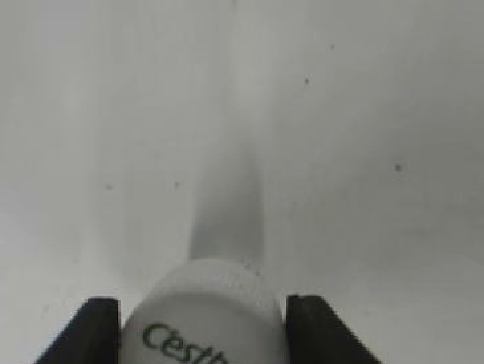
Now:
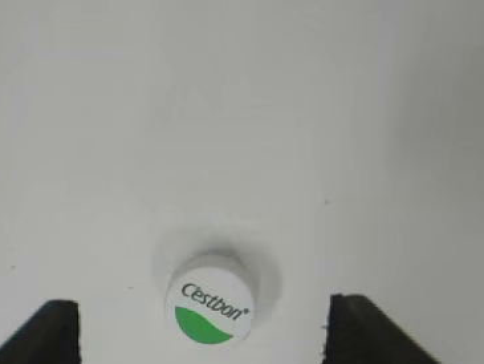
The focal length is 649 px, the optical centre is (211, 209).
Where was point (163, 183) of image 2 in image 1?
[121, 137]
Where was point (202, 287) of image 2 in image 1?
[181, 330]
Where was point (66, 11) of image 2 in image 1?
out of view
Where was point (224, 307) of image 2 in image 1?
out of view
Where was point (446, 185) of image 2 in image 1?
out of view
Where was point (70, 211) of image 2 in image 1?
out of view
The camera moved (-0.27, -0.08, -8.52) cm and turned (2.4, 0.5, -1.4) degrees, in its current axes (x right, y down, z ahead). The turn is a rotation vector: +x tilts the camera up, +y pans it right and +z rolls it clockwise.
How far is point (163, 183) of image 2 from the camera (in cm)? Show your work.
In image 1: (121, 137)
Lens distortion: small
Without the rotation = (121, 137) rotated by (-2.4, -0.5, 1.4) degrees = (117, 162)
Parallax in x = 117 − 163 = -46 px
Pixels from centre = 117 − 211 = -94 px
Depth = (focal length × move right − pixels from centre × move ahead) / parallax = (649 × (-0.27) − (-94) × (-8.52)) / (-46) = (-175.23 − 800.88) / (-46) = -976.11 / (-46) = 21.2 cm
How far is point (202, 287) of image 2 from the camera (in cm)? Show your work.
In image 1: (181, 330)
Lens distortion: small
Without the rotation = (181, 330) rotated by (-2.4, -0.5, 1.4) degrees = (172, 358)
Parallax in y = 358 − 287 = 71 px
Pixels from centre = 358 − 209 = 149 px
Depth = (focal length × move down − pixels from centre × move ahead) / parallax = (649 × (-0.08) − 149 × (-8.52)) / 71 = (-51.92 − (-1269.48)) / 71 = 1217.56 / 71 = 17.1 cm
